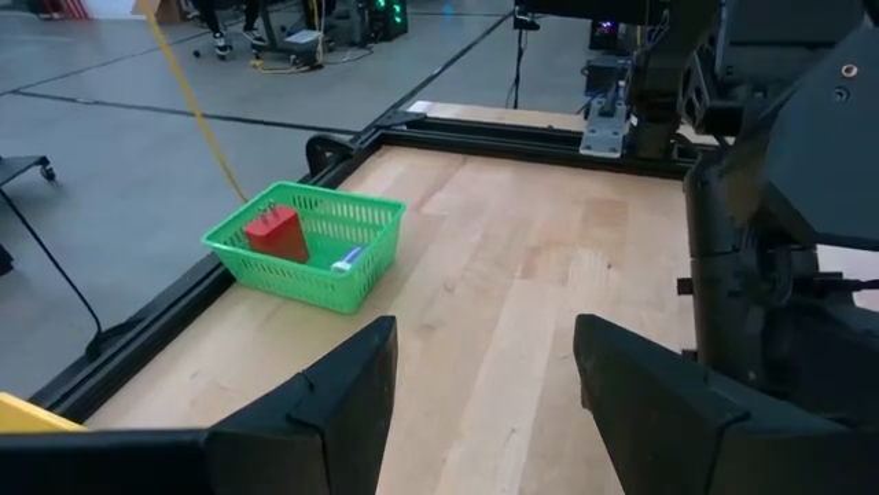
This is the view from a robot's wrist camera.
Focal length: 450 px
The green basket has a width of 15.9 cm.
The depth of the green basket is 47.4 cm.
